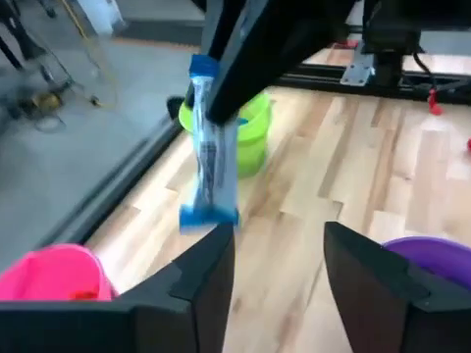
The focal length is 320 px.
How far should the end effector advance along its axis to be level with the blue-and-white candy at x=206, y=156? I need it in millimetres. Return JSON. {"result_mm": 48}
Alignment to the blue-and-white candy at x=206, y=156, two components please: lateral and vertical. I need it in millimetres. Return JSON. Positive means right and up. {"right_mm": -31, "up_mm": 14}
